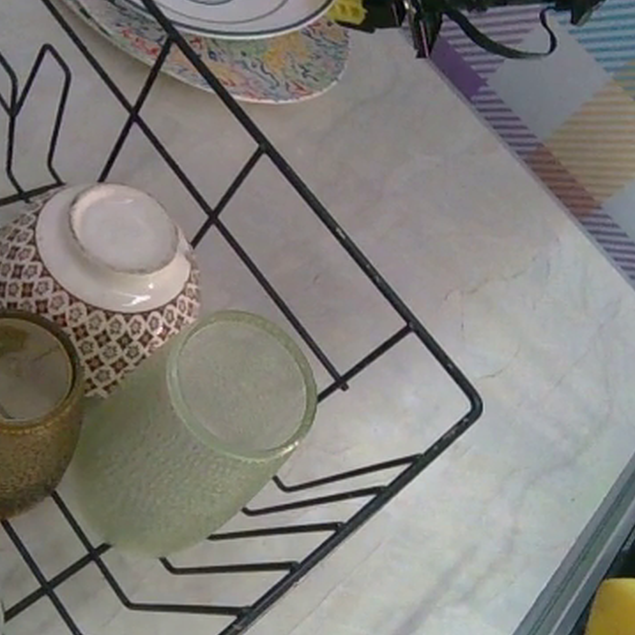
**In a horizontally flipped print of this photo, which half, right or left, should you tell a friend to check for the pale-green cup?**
Right

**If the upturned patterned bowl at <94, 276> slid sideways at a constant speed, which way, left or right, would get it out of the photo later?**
Right

